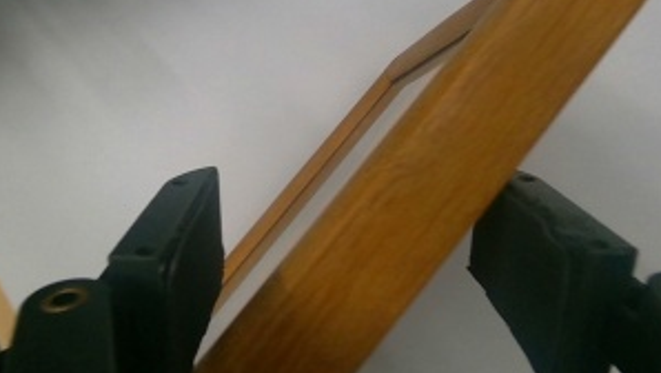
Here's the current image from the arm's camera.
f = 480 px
how far away is pixel (269, 205) from the camera in this shot
[cm] A rough figure will do. Don't use digits. -> Twenty-one centimetres
Estimate how far pixel (269, 205) lies from pixel (535, 56) in the physical scene. [cm] A rough figure will do. Don't use digits. -> Fourteen centimetres
What's the depth to pixel (657, 305)? [cm] A rough figure will do. Don't use digits. -> Six centimetres
Quick one: pixel (535, 56) nearer the lens than pixel (289, 174)? -> Yes
